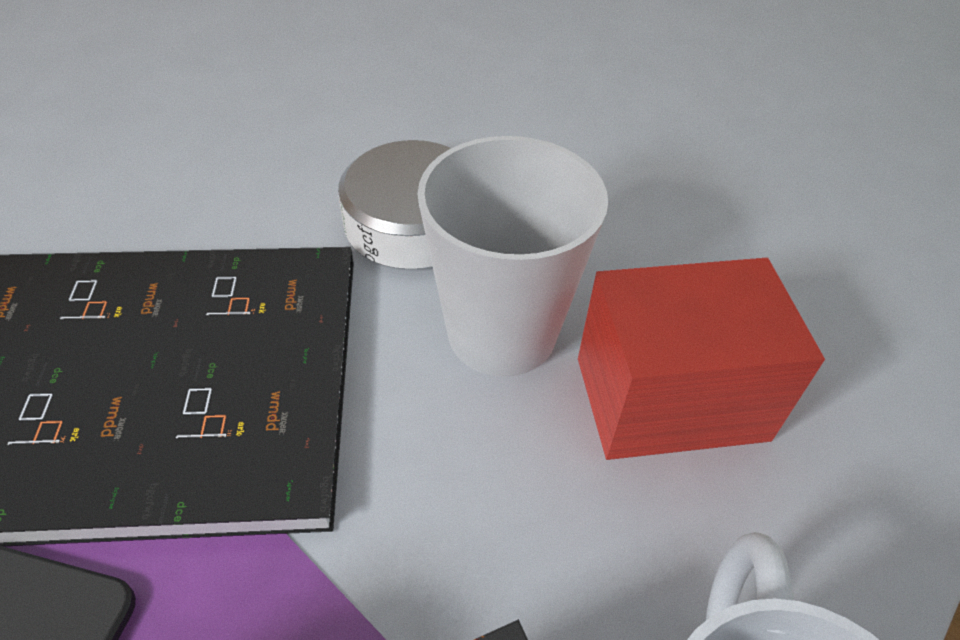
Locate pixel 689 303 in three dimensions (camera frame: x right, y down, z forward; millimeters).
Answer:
(92, -7, 316)

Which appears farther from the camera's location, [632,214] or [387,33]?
[387,33]

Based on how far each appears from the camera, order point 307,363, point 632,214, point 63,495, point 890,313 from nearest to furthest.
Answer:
1. point 63,495
2. point 307,363
3. point 890,313
4. point 632,214

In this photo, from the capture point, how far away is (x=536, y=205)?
14.16 inches

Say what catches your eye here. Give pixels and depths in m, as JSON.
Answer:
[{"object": "block", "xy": [693, 356], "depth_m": 0.297}]

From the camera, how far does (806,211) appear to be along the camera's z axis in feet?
1.509

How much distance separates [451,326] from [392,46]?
12.70 inches

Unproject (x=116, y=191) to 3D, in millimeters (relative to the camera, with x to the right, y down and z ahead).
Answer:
(-231, -82, 455)

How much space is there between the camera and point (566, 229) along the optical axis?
13.91 inches

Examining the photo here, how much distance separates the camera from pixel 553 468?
0.336m

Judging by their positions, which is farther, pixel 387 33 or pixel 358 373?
pixel 387 33

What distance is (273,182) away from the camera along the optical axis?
1.525 ft

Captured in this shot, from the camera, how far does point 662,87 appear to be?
550mm

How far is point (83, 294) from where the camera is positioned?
37.7 centimetres

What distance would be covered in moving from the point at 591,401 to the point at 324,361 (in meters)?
0.134

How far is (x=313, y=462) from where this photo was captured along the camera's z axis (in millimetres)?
317

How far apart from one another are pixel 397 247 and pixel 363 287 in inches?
1.22

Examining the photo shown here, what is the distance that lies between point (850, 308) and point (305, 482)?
31.1 cm
